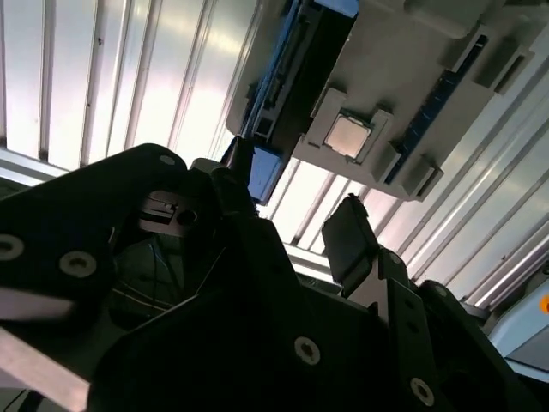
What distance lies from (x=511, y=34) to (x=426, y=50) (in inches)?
2.56

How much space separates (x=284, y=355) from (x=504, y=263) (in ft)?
1.448

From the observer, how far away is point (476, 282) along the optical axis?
0.421 meters

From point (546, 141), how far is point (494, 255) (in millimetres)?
142

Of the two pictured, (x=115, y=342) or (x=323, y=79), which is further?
(x=323, y=79)

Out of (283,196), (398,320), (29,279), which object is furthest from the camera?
(283,196)

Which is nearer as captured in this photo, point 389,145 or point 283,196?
point 389,145

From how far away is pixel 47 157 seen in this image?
0.348 metres

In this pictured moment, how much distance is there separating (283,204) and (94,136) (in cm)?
20.1

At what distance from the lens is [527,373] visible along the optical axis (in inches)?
17.77

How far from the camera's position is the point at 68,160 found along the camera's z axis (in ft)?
1.134

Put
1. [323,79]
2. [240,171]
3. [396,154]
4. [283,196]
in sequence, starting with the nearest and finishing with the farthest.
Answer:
[240,171]
[323,79]
[396,154]
[283,196]

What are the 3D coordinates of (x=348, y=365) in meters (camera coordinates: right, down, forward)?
(0.017, 0.035, 0.074)

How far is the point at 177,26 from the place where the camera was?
27.7 centimetres

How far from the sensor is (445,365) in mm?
94

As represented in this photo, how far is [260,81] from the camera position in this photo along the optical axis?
0.290 metres

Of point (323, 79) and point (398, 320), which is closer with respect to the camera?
point (398, 320)

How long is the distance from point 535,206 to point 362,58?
0.254 metres

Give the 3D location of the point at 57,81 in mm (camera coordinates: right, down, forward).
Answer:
(-194, -111, 304)

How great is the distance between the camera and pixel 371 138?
307 millimetres

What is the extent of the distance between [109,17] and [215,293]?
290 mm

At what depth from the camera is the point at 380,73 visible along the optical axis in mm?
285

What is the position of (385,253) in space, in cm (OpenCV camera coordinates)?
(4.0, 1.7, 12.0)
